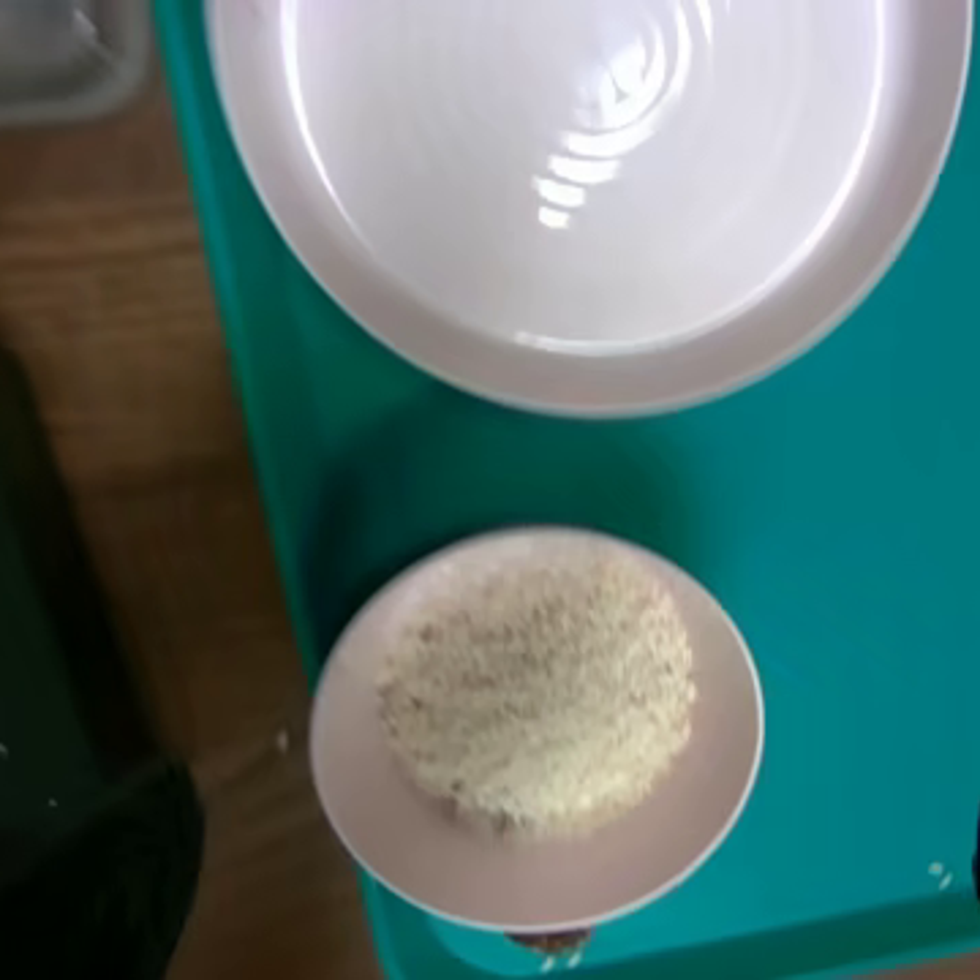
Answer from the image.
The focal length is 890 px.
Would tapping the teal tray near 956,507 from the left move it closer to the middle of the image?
no
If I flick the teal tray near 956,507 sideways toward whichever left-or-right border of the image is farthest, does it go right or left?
left
